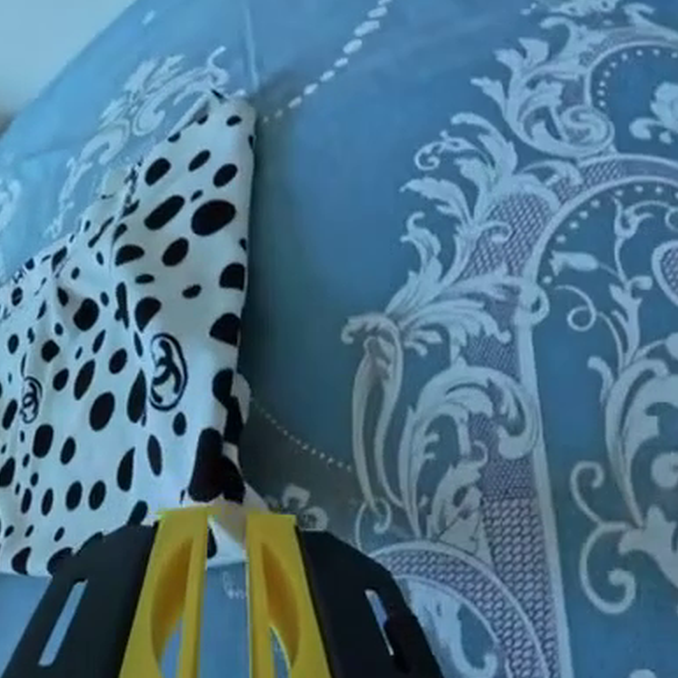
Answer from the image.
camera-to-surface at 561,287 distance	8.6 inches
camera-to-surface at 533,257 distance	9.1 inches
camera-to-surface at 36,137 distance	30.3 inches
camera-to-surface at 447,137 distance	11.4 inches
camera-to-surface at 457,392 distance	8.6 inches
